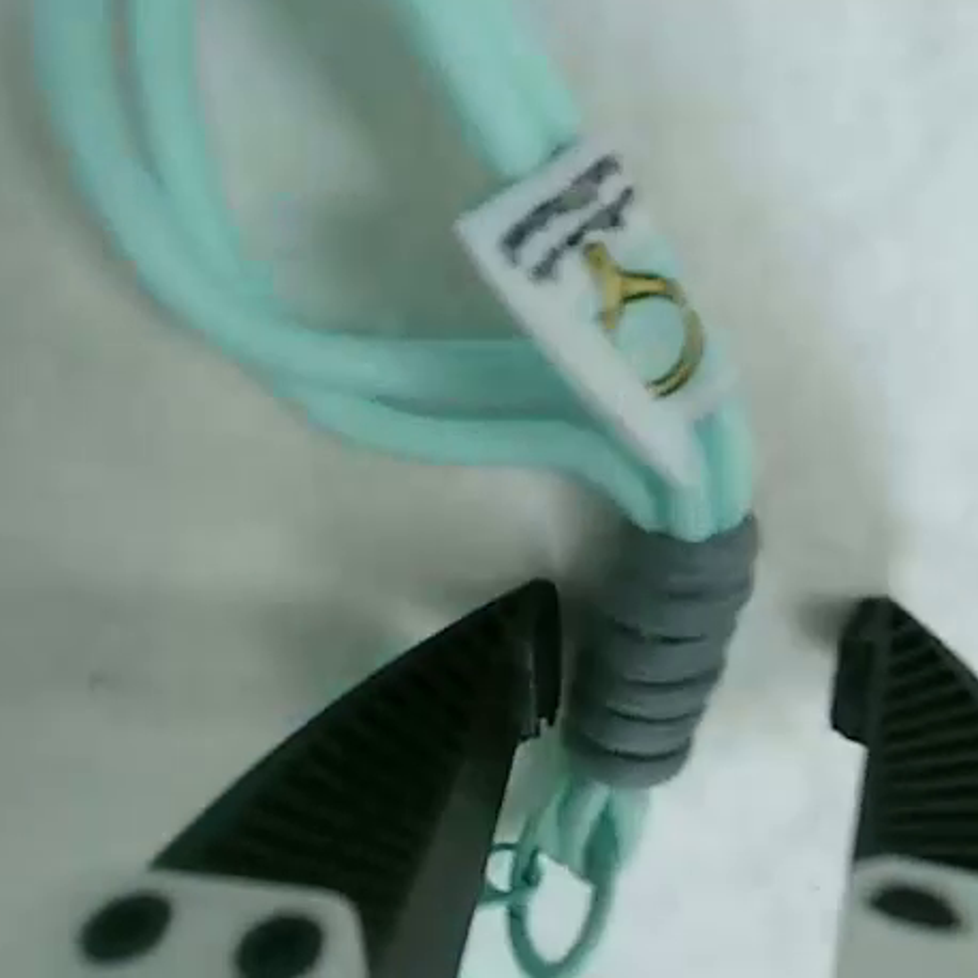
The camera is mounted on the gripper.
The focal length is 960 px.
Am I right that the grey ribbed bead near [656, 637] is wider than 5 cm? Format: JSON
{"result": false}
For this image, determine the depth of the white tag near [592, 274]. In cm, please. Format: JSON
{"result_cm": 10.0}
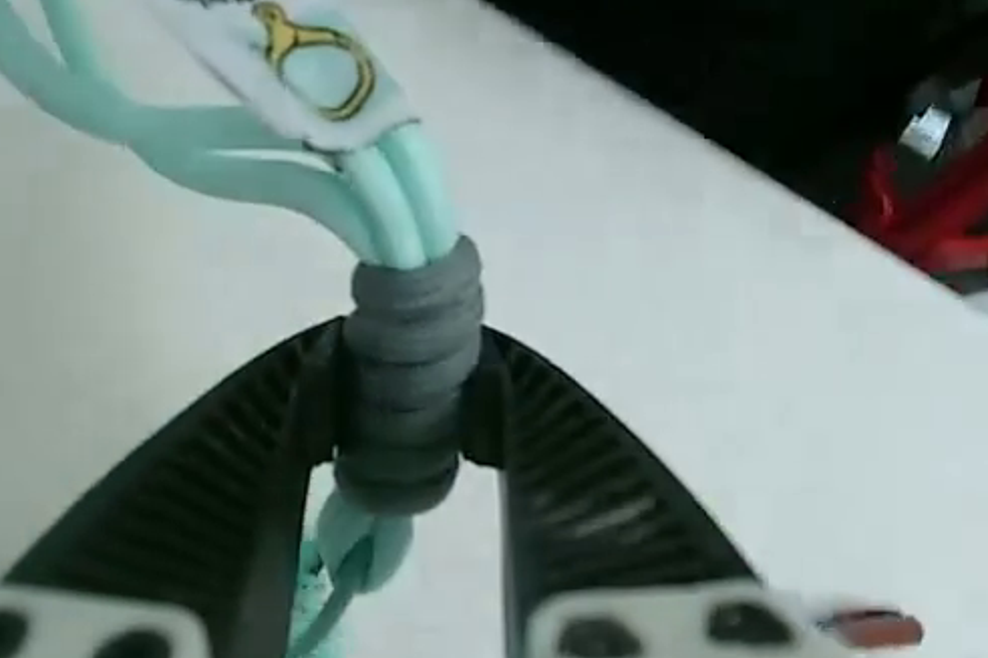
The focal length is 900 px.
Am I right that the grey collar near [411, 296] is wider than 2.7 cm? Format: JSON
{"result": false}
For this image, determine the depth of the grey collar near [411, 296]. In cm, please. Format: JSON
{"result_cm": 12.1}
